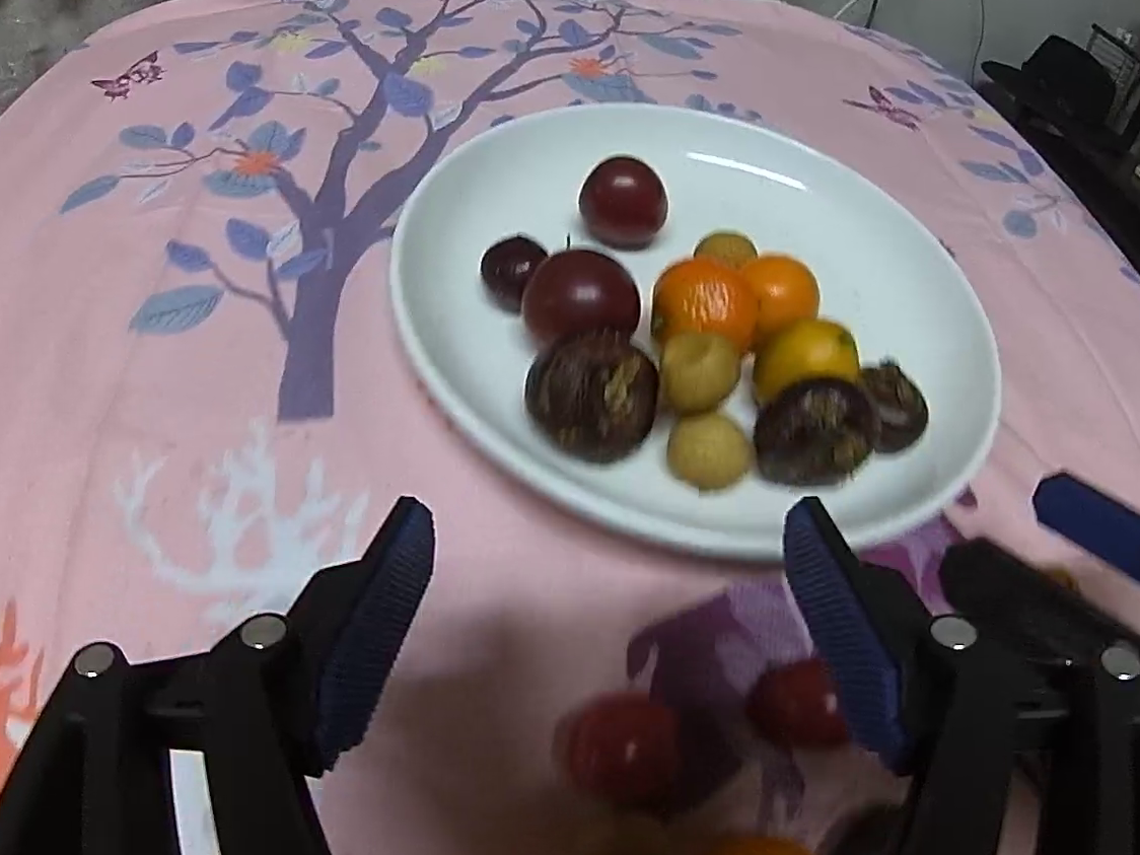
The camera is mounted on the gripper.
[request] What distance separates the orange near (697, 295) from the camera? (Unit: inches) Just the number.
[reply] 8.2
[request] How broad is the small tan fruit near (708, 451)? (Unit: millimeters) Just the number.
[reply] 27
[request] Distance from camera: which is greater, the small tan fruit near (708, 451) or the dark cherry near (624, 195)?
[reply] dark cherry
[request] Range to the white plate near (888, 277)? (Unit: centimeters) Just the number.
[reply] 29.0
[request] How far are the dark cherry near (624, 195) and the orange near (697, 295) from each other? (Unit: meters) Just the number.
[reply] 0.072
